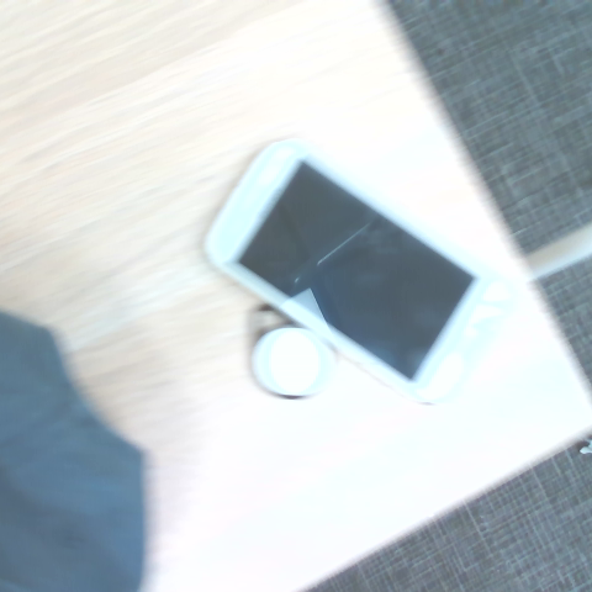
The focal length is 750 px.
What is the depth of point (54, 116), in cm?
33.6
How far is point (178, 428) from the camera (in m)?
0.34
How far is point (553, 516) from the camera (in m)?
1.06
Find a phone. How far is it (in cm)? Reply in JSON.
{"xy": [406, 302], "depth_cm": 34.2}
